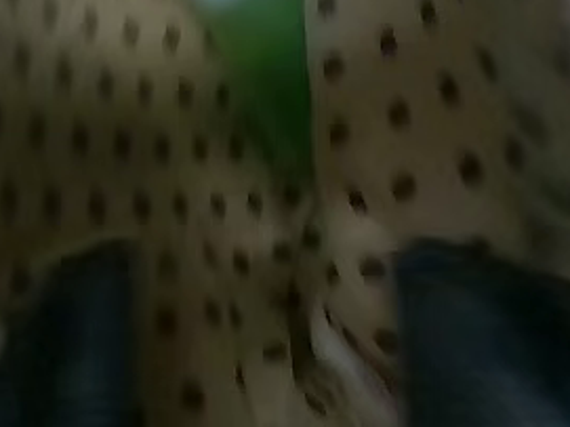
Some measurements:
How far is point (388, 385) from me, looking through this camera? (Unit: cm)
10.2 cm

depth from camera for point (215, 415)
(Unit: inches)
4.1 in

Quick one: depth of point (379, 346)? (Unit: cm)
10.3 cm

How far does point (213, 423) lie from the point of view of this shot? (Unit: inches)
4.1 in

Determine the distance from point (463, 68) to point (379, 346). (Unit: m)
0.034 m

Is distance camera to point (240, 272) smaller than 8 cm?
no

